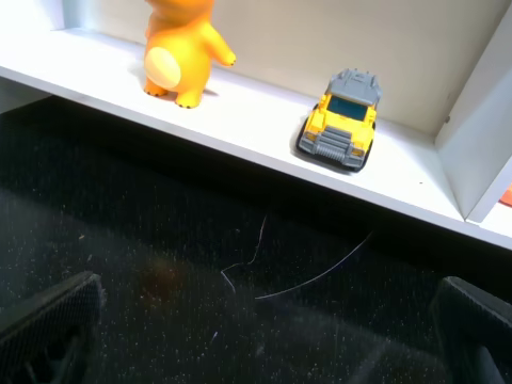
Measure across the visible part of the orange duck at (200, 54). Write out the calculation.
Real span: about 8.5 cm
Edge pixels: (144, 54), (234, 54)
Apparent span = 234 - 144 = 90 px
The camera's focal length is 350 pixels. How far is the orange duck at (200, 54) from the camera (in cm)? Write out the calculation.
Distance from the camera = focal length * real span / apparent span = 350 * 8.5 / 90 = 33.1 cm
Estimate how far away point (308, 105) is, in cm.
42.4
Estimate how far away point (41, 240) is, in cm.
29.3
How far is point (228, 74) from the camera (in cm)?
46.1
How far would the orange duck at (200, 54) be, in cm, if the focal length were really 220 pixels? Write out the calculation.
Distance from the camera = focal length * real span / apparent span = 220 * 8.5 / 90 = 20.8 cm
